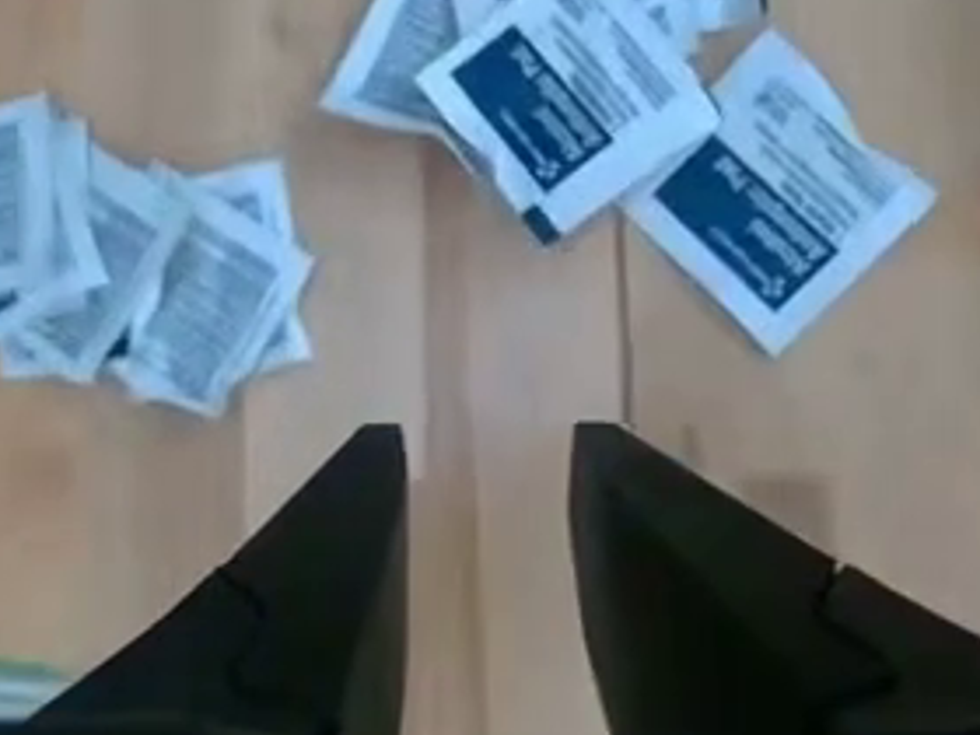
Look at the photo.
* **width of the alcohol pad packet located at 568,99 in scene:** 0.048 m
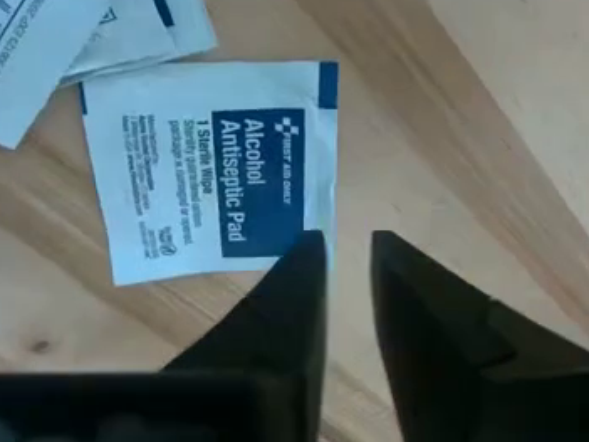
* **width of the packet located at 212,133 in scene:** 0.051 m
